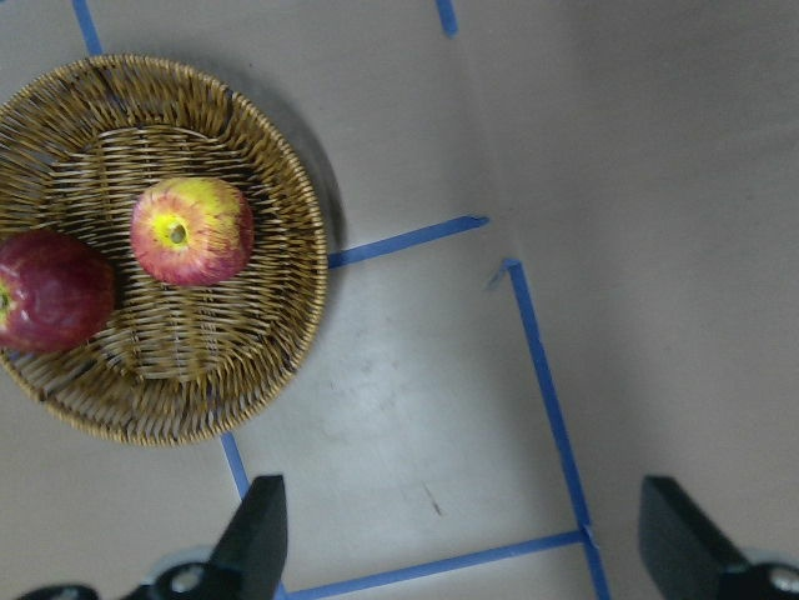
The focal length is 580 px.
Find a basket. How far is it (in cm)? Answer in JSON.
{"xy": [187, 361], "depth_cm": 41.4}
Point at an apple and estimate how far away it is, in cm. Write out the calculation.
Pixel: (192, 221)
Edge pixels: (130, 231), (252, 231)
Apparent span = 252 - 130 = 122 px
Real span ~ 7.1 cm
Distance from the camera = focal length * real span / apparent span = 580 * 7.1 / 122 = 33.8 cm
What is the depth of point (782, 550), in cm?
41.0
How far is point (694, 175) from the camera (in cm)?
37.9
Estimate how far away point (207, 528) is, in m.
0.436
